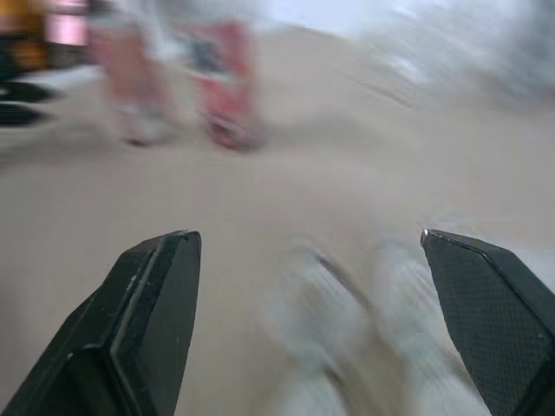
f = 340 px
Estimate how far from the lens the spot at (449, 280) is. Use centimetres.
Its depth is about 8.8 cm.
what's the real distance the spot at (216, 68) to the spot at (436, 29)
Use centimetres.
They're about 34.3 cm apart.
depth of the spot at (406, 59)
Use centimetres.
That's 47.9 cm.
From the camera, how far is the spot at (375, 386), in centimetres?
It's roughly 19.5 cm from the lens.
Tell me whether the spot at (436, 29) is closer to the camera than the spot at (216, 68). Write 1 for yes and 0 for no.
0
